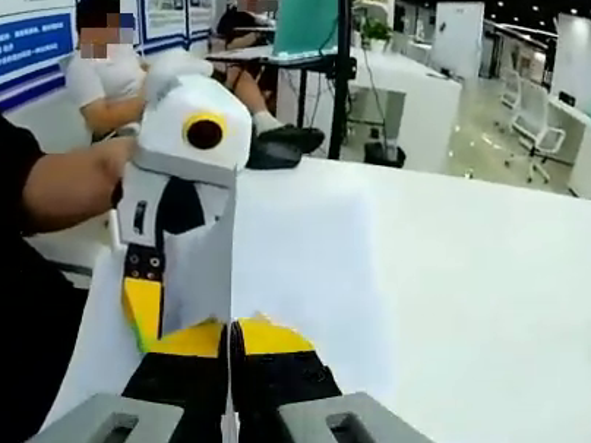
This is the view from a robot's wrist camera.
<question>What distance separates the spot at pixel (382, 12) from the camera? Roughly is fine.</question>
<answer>~2.58 m</answer>
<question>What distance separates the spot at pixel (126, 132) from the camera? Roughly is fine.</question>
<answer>~1.06 m</answer>
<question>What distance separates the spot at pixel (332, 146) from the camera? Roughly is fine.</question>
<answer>~0.84 m</answer>
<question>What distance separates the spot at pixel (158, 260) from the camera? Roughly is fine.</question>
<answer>~0.16 m</answer>
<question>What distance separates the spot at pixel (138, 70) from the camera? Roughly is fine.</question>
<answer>~1.13 m</answer>
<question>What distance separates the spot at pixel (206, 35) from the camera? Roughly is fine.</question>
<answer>~3.41 m</answer>
